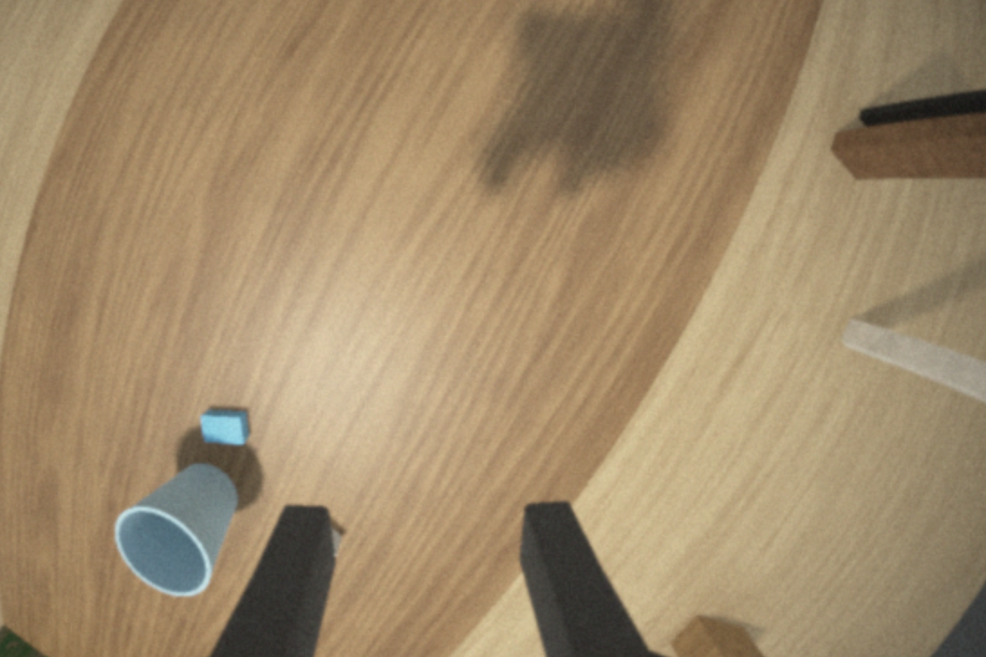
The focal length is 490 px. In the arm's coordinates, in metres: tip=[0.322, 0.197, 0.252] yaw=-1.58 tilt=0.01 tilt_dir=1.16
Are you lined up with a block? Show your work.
Block: pixel (224, 426)
Where the gripper would land: (428, 313)
Gap right in the picture ≈ -0.153 m
Gap up in the picture ≈ -0.080 m
Picture right, in the arm's axes = (cos(yaw), sin(yaw)) = (cos(-1.58), sin(-1.58)) = (-0.009, -1.000)
Picture up, in the arm's axes = (-sin(yaw), cos(yaw)) = (1.000, -0.009)
Move = gap right · picture right + gap up · picture up = -0.153 · (-0.009, -1.000) + (-0.080) · (1.000, -0.009) = (-0.079, 0.154) m
Goal = tip + move = (0.322, 0.197) + (-0.079, 0.154) = (0.243, 0.351) m
Distance to move = √((-0.079)² + 0.154²) = 0.173 m
Lined up (within 0.02 m)? 0.173 ≥ 0.02, so no
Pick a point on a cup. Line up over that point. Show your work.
Cup: pixel (167, 544)
Where the gripper would land: (428, 313)
Gap right in the picture ≈ -0.206 m
Gap up in the picture ≈ -0.169 m
Picture right, in the arm's axes = (cos(yaw), sin(yaw)) = (cos(-1.58), sin(-1.58)) = (-0.009, -1.000)
Picture up, in the arm's axes = (-sin(yaw), cos(yaw)) = (1.000, -0.009)
Move = gap right · picture right + gap up · picture up = -0.206 · (-0.009, -1.000) + (-0.169) · (1.000, -0.009) = (-0.167, 0.208) m
Goal = tip + move = (0.322, 0.197) + (-0.167, 0.208) = (0.155, 0.405) m
Distance to move = √((-0.167)² + 0.208²) = 0.267 m
Already lined up (within 0.02 m)? 0.267 ≥ 0.02, so no
